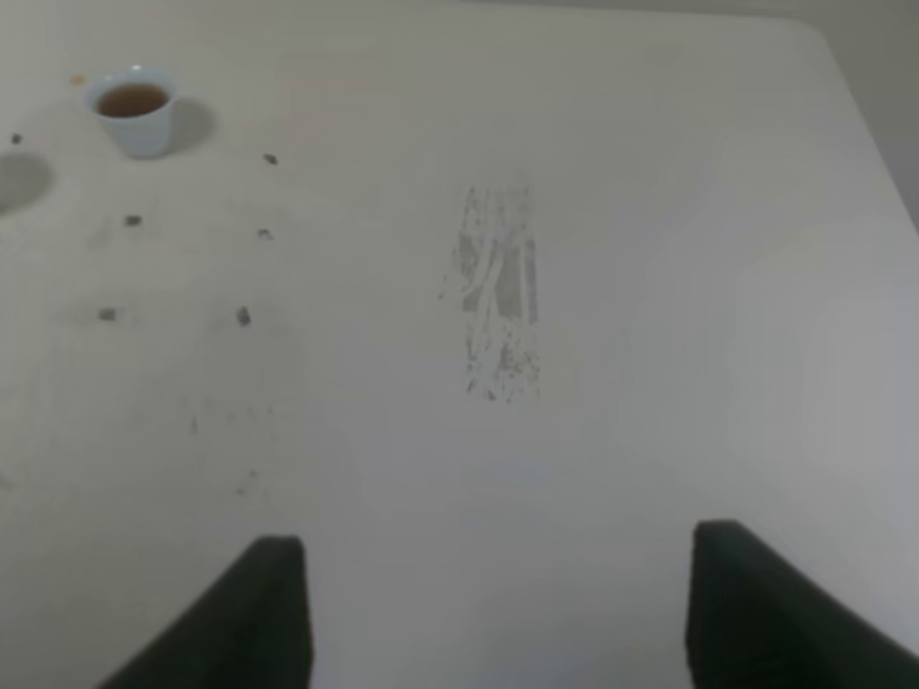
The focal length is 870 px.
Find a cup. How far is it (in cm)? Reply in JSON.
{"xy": [138, 122], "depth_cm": 52.3}
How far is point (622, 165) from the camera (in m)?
0.583
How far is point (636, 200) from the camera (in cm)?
56.1
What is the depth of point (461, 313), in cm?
48.6
